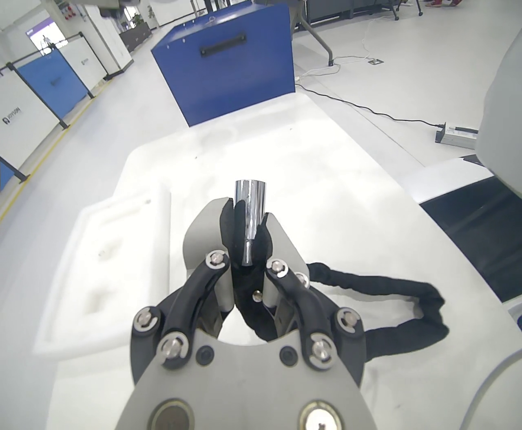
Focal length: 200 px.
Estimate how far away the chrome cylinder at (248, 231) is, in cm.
11.8
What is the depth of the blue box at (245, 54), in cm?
60.8
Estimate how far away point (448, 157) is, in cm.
104.6
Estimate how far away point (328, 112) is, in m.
1.59
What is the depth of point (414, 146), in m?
1.16
